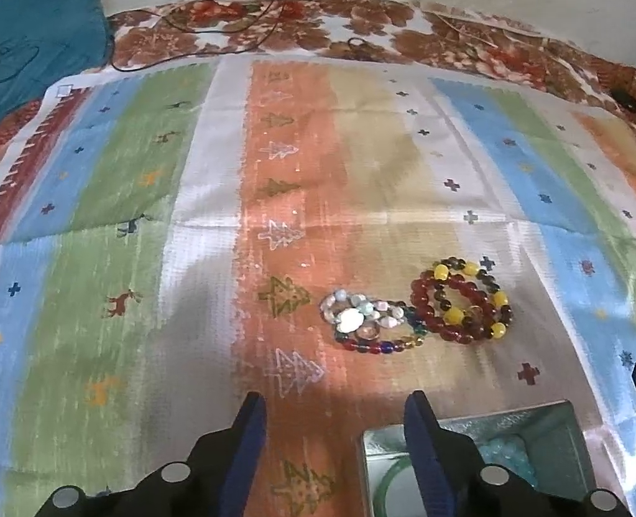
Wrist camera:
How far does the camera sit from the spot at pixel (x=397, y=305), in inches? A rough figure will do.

12 in

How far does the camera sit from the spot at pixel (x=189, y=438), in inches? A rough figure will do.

9 in

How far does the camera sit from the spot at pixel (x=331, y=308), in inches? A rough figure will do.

12 in

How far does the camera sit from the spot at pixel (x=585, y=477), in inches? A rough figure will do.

6 in

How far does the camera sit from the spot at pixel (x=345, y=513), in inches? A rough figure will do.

8 in

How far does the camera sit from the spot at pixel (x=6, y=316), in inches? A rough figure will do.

10 in

